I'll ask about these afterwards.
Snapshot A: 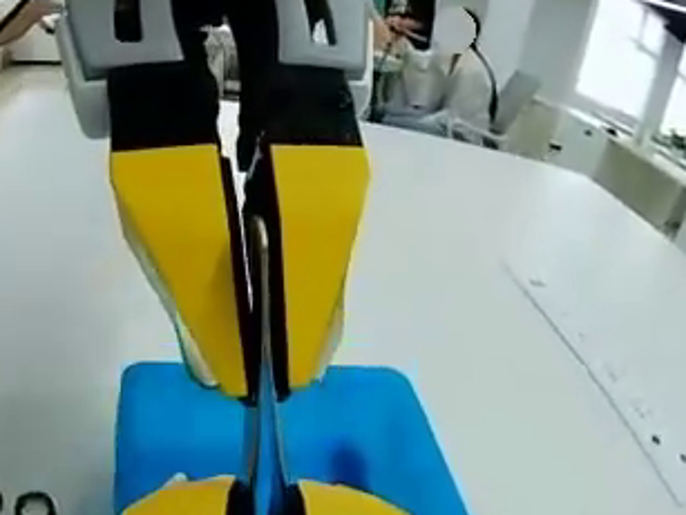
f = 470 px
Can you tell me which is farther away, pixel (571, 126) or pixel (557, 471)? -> Pixel (571, 126)
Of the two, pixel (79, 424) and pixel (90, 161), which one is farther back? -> Pixel (90, 161)
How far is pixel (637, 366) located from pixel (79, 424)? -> 17.3 in
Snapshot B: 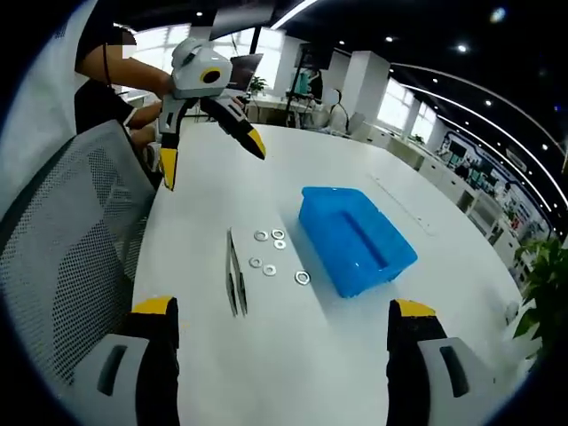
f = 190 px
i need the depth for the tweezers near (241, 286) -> 7.6 in
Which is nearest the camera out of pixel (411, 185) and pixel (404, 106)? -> Pixel (411, 185)
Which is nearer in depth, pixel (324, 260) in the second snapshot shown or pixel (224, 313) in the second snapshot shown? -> Pixel (224, 313) in the second snapshot shown
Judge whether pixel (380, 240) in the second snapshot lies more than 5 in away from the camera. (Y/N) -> Y
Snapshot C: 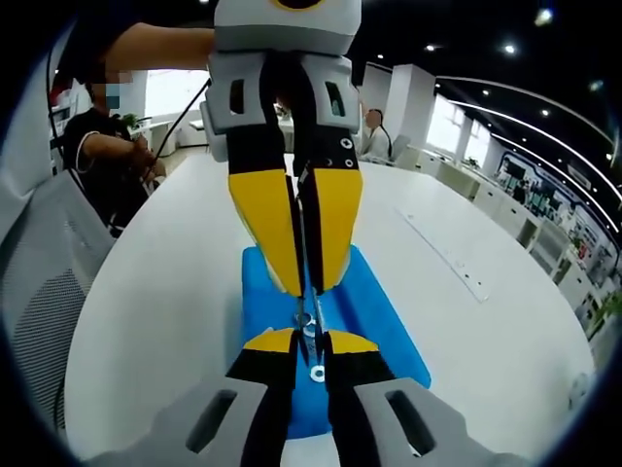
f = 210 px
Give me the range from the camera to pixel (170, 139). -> 119.0 in
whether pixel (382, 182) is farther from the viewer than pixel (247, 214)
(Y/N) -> Y
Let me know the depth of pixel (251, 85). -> 2.9 in
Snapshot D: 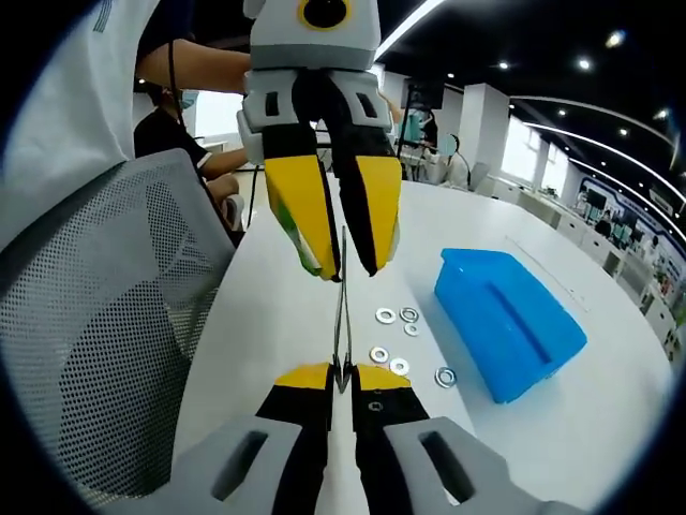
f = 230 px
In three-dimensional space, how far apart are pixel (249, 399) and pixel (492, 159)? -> 185.5 in
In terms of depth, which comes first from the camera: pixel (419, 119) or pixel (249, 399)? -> Pixel (249, 399)
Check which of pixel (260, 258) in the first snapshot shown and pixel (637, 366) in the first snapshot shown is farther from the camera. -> Pixel (637, 366) in the first snapshot shown
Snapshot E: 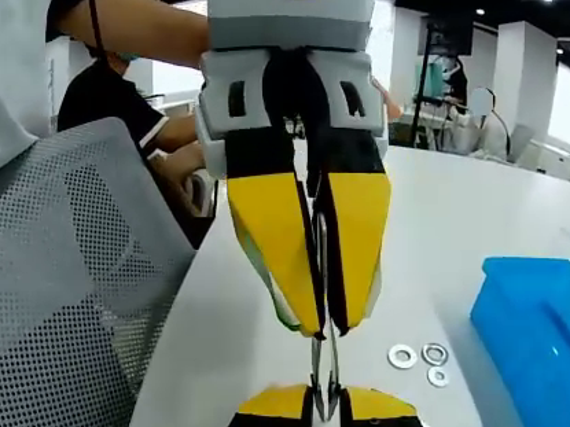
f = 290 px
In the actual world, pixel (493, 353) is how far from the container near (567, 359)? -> 3.3 in
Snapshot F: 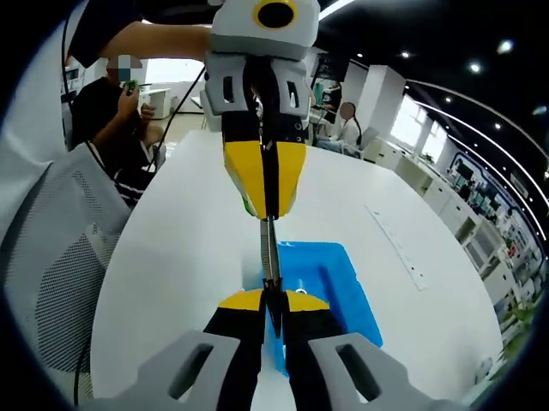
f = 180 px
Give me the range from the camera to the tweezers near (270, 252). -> 4.5 in
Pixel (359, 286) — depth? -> 8.1 in
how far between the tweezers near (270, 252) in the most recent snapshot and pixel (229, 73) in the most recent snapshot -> 5.1 in
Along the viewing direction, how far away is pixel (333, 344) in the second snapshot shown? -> 6.2 in
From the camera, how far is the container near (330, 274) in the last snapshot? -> 10.4 in
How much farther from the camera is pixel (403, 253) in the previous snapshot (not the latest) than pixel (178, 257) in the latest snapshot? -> 1.7 in
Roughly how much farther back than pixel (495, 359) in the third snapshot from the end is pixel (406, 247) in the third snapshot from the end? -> 7.6 in
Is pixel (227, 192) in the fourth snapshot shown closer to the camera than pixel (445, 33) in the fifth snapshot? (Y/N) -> Y
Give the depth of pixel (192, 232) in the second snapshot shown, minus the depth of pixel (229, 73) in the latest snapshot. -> 5.3 in
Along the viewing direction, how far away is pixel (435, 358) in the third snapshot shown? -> 6.6 in
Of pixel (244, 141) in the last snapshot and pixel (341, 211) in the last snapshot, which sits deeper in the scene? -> Pixel (341, 211) in the last snapshot
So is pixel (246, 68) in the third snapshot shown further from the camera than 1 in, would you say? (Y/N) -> Y
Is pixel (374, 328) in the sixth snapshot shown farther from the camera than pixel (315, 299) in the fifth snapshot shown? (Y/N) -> Y
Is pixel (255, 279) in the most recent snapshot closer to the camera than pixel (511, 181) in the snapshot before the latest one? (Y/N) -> Y
